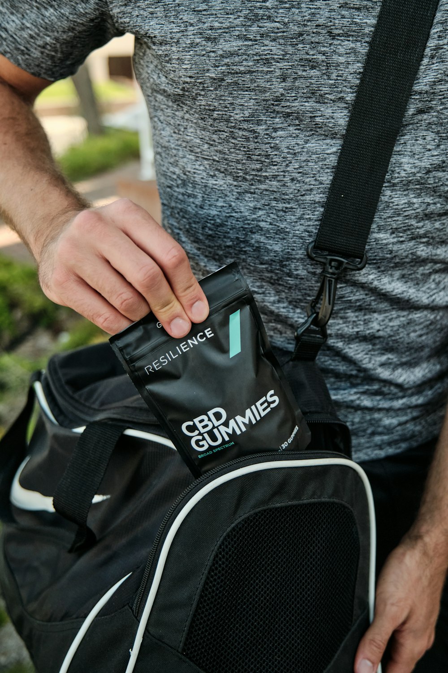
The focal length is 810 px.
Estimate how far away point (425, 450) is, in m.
0.73
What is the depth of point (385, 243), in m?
0.62
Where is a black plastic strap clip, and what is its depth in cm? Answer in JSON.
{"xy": [324, 303], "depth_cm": 59.3}
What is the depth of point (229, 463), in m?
0.54
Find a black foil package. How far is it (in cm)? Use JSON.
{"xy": [214, 379], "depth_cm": 53.5}
